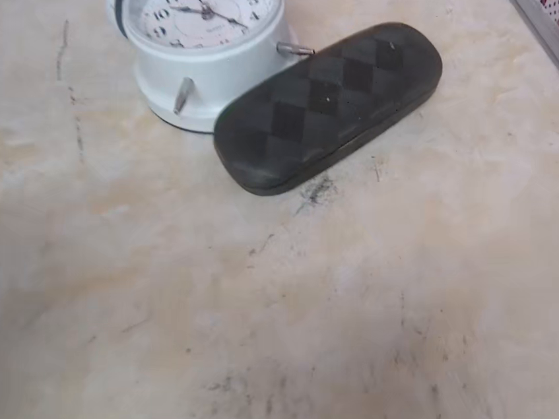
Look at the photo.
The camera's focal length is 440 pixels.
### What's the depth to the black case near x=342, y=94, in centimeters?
It's 27.8cm away.

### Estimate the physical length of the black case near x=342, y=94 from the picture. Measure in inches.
Estimated 6.4in.

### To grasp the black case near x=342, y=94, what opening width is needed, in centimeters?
6.5cm, roughly.

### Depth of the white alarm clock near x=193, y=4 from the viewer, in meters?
Approximately 0.294m.

